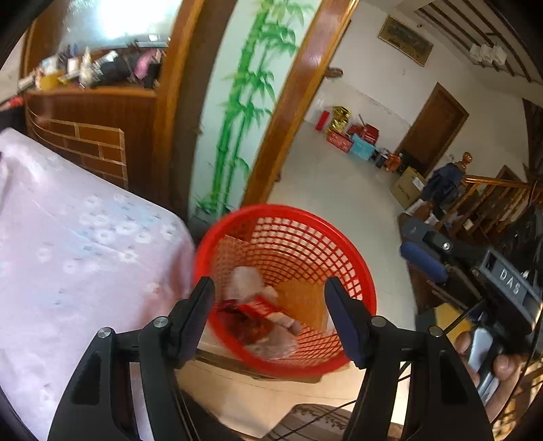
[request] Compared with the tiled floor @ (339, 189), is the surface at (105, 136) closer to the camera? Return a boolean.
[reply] True
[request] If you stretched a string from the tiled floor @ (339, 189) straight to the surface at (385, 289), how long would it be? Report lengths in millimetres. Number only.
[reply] 1185
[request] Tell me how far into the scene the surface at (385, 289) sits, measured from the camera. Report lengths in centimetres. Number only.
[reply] 141.1
